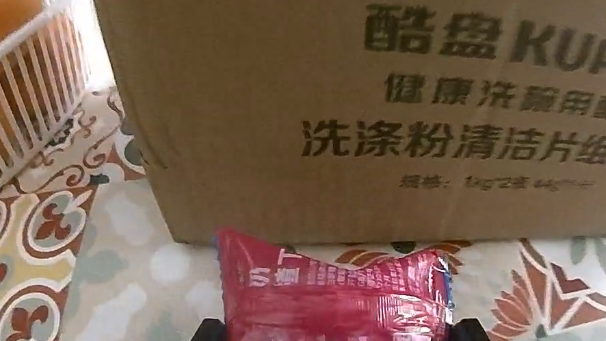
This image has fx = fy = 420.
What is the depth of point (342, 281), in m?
0.104
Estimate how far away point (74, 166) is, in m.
0.192
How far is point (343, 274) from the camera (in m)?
0.105
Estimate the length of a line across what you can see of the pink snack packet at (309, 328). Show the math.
True size ≈ 5.7 cm
Edges: (227, 329), (446, 328)
Size in pixels = √((446 - 227)² + (329 - 328)²) = 219 px
